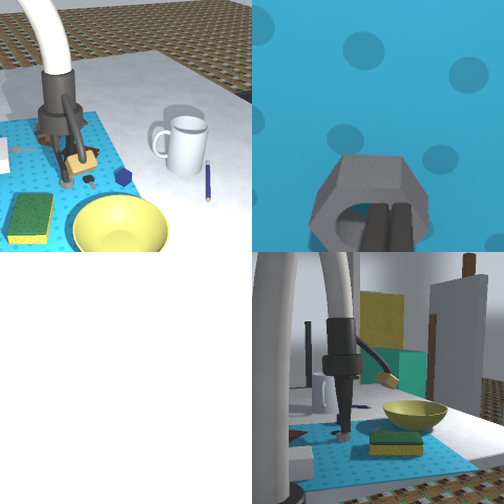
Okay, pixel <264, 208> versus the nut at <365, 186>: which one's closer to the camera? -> the nut at <365, 186>
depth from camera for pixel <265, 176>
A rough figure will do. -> around 6 in
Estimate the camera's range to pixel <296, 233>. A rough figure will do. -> around 6 in
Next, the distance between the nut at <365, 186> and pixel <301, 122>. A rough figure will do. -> around 1 in
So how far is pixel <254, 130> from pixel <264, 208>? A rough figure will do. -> around 1 in
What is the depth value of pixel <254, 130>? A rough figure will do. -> around 5 in
